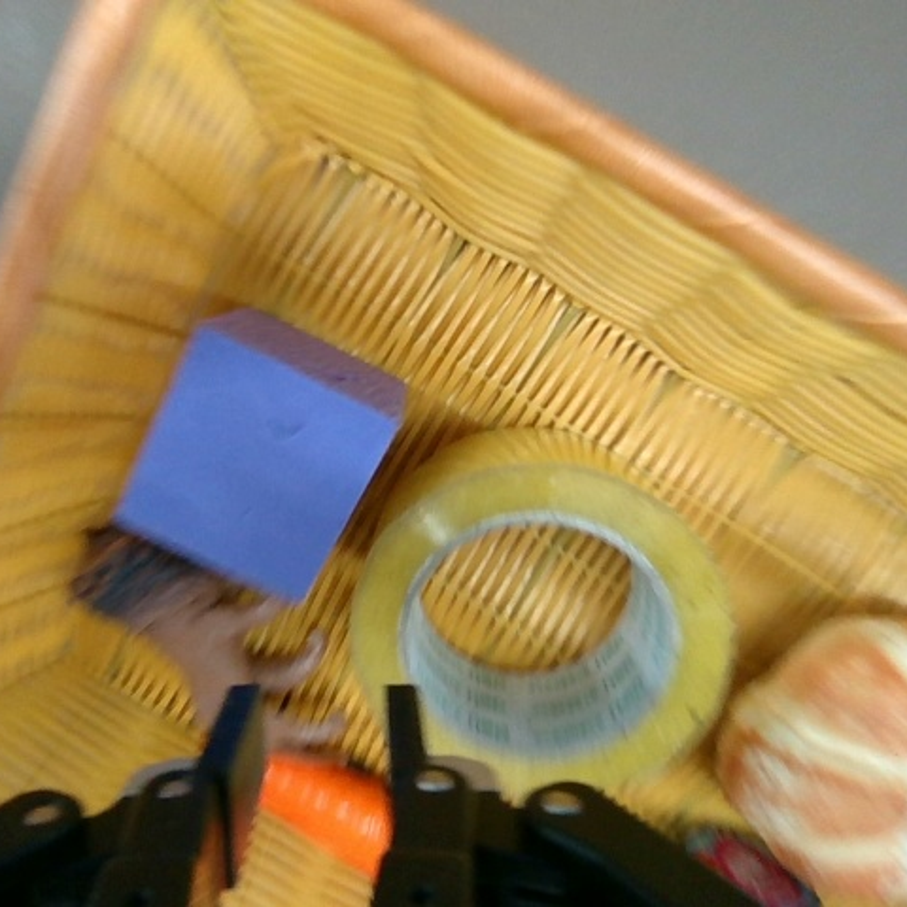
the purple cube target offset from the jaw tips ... Left: 0.01 m, then up: 0.06 m, then forward: 0.04 m
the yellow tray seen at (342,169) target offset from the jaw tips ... Right: 0.00 m, then up: 0.14 m, then forward: 0.08 m
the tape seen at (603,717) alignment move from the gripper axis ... Right: 0.09 m, then down: 0.03 m
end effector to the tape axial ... 0.07 m
